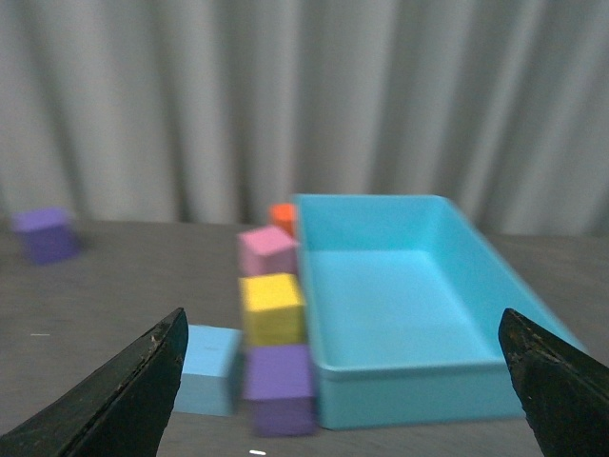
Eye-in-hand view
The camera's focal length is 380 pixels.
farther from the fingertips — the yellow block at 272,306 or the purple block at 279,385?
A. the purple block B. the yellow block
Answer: B.
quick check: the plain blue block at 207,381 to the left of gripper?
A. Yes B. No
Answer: A.
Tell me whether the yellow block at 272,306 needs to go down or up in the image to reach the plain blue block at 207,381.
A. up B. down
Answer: B.
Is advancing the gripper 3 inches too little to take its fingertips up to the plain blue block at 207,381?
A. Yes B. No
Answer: A.
